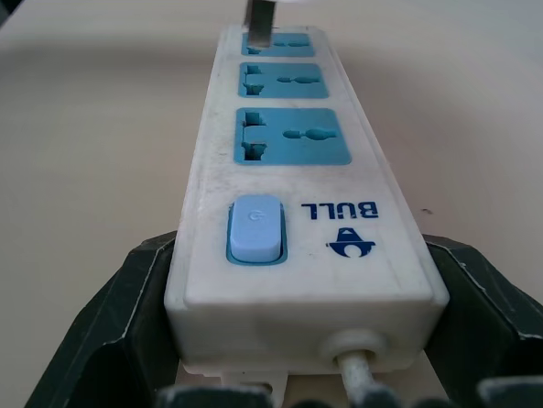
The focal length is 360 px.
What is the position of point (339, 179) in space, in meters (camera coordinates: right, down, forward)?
(0.017, -0.006, 0.092)

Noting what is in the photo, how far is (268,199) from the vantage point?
80 mm

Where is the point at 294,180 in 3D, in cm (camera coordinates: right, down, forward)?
(0.6, -0.6, 9.1)

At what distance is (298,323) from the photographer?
6.9cm

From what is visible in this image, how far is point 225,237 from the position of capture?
7.7 cm

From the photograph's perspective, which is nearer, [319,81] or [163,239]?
[163,239]

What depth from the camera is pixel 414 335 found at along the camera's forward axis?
0.073 metres

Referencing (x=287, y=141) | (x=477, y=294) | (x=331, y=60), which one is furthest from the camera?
(x=331, y=60)

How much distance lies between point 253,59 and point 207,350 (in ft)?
0.390

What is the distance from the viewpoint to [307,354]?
7.6 centimetres

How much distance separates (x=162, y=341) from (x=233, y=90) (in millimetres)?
91

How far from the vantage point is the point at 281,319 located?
0.069 m

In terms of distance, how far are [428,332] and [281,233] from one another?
0.036 m

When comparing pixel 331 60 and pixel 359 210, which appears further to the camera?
pixel 331 60

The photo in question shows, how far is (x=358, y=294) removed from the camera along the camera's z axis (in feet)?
0.220

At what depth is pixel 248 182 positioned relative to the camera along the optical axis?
0.090 meters
